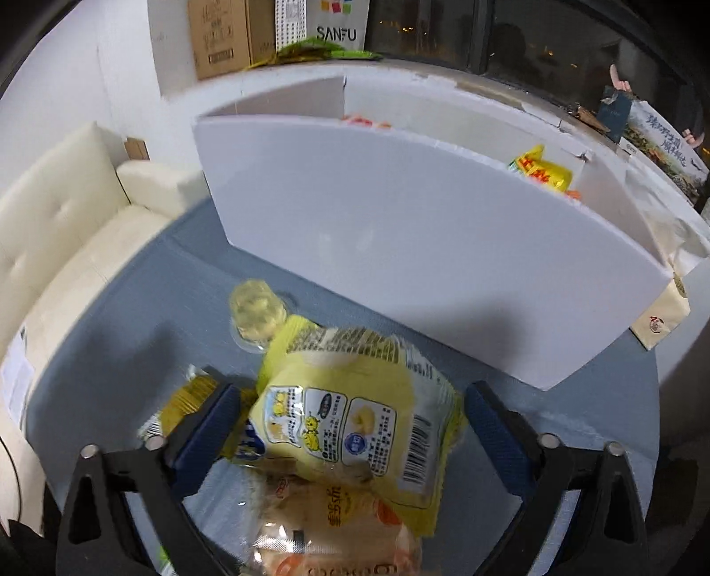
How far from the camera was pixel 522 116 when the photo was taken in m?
0.17

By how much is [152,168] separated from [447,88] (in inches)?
35.35

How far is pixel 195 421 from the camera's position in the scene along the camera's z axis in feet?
0.25

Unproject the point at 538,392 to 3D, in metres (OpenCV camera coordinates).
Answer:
(0.126, 0.058, 0.144)

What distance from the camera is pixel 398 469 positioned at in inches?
3.09

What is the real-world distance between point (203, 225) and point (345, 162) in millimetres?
204

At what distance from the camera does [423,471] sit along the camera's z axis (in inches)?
3.20

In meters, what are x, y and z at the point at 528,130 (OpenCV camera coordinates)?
(0.171, -0.169, 0.179)

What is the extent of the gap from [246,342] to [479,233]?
0.15 m

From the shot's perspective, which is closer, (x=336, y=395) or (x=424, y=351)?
(x=336, y=395)

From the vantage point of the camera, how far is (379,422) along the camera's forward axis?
0.09 meters

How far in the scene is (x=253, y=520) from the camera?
0.10 meters

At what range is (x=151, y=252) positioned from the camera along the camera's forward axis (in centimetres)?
22.3

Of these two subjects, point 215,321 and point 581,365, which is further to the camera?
point 215,321

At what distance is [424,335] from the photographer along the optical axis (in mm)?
170

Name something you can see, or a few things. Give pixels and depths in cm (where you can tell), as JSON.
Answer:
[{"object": "yellow snack packet", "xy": [355, 408], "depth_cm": 8.7}, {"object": "beige packet", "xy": [328, 527], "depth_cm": 9.1}, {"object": "white box", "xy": [399, 248], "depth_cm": 12.8}, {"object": "clear jelly cup", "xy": [257, 315]}]

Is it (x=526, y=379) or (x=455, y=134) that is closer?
(x=526, y=379)

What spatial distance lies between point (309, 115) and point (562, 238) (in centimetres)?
25.7
